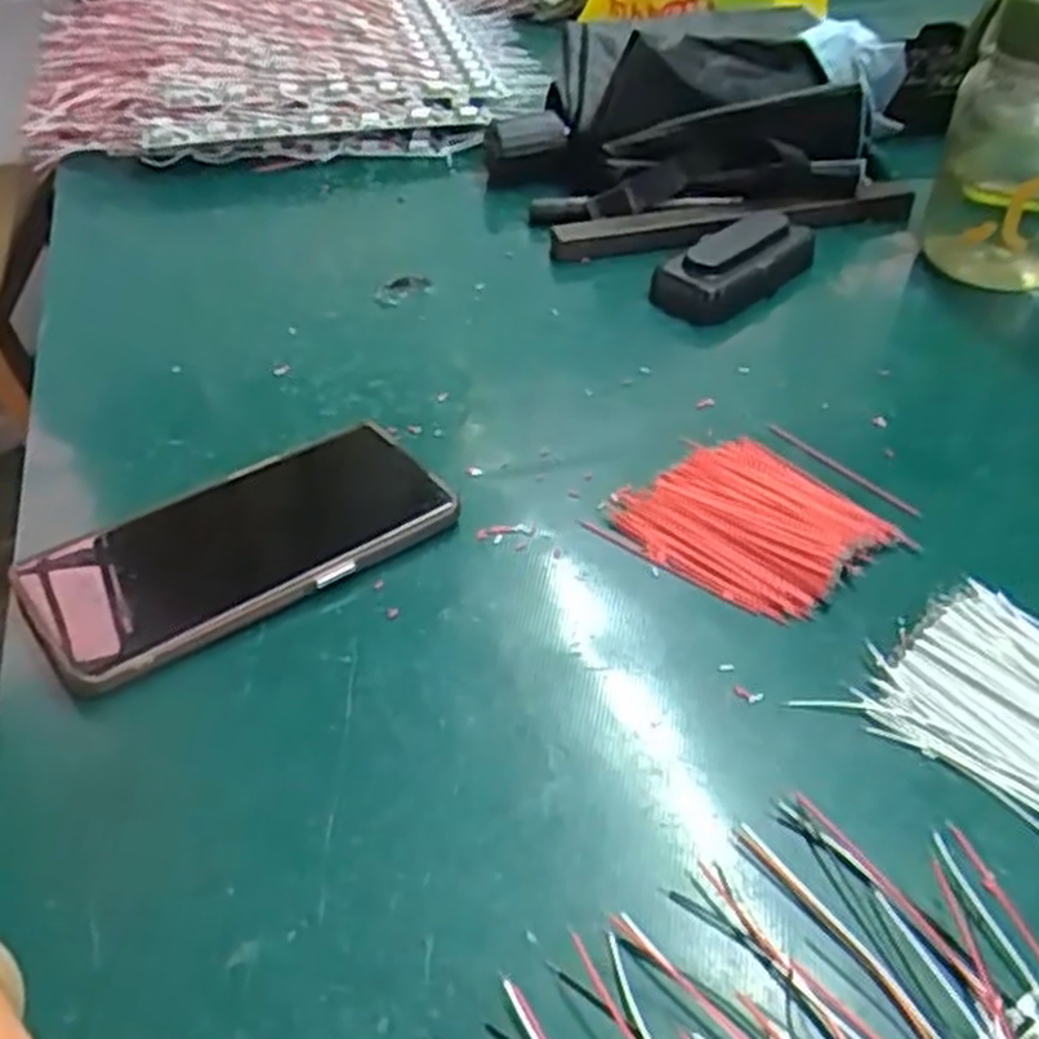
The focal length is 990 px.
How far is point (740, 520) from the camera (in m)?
0.410
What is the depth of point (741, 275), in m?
0.557
